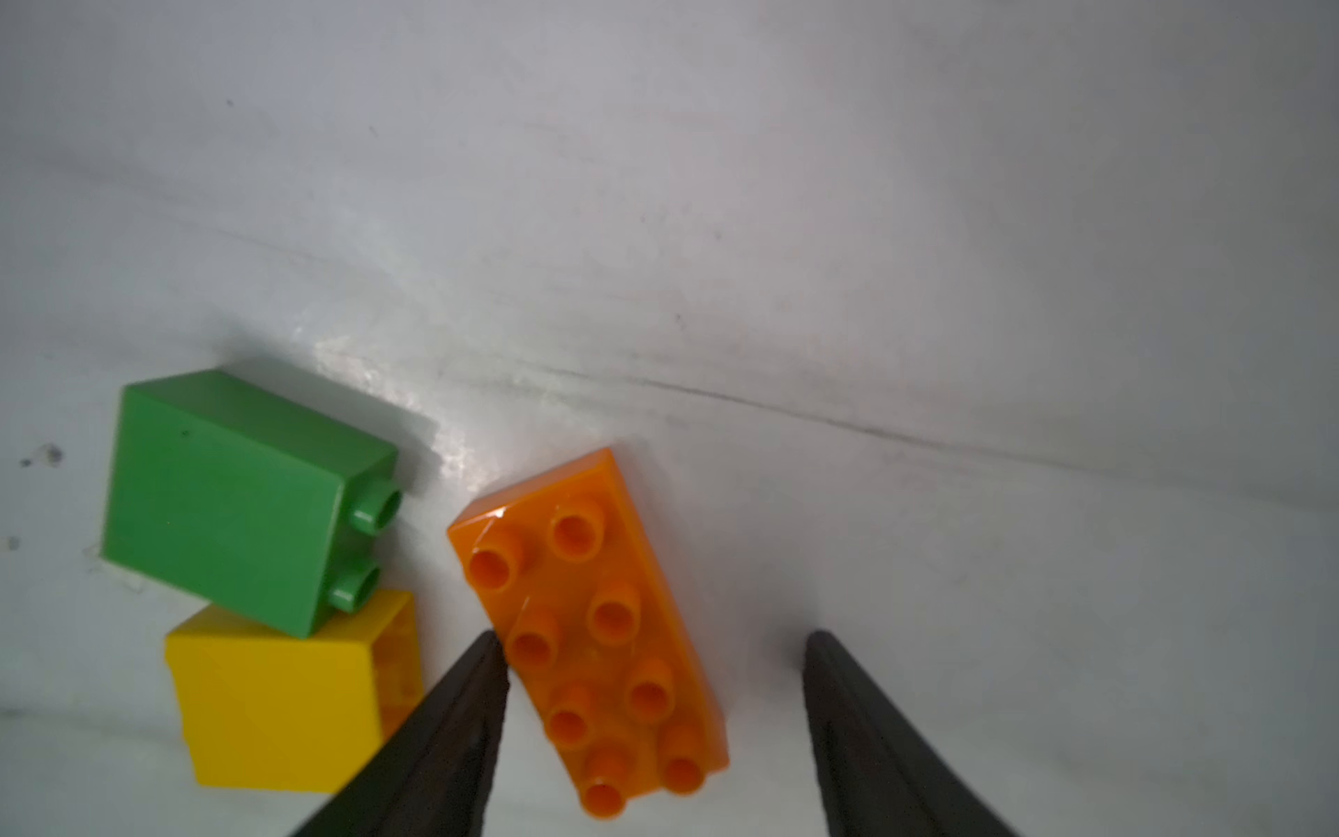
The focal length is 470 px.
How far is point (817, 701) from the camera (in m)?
0.090
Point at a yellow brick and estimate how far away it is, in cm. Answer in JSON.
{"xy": [283, 695], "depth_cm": 8.7}
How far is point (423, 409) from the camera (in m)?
0.090
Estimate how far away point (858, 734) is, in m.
0.073
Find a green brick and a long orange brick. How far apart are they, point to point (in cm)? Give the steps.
Green brick: at (240, 499), depth ≈ 7.9 cm
Long orange brick: at (586, 630), depth ≈ 8.5 cm
Offset across the image ≈ 6.2 cm
Depth offset = 8.5 - 7.9 = 0.6 cm
Straight-line distance = sqrt(offset across the image^2 + depth offset^2) = sqrt(6.2^2 + 0.6^2) = 6.2 cm
